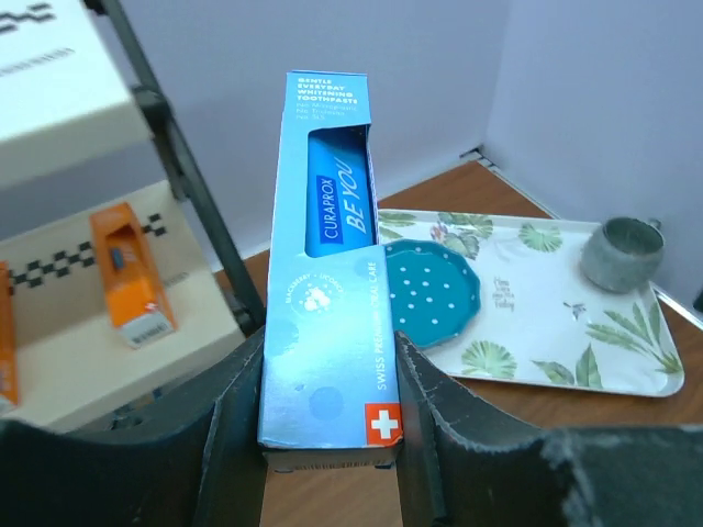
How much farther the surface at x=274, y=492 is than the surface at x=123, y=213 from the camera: 0.069 metres.
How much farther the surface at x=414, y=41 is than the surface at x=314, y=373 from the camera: 0.552 metres.
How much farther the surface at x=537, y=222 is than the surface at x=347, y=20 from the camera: 0.132 metres.
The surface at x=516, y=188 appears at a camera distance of 0.811 metres.
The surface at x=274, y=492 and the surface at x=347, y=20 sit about 0.614 metres from each other.
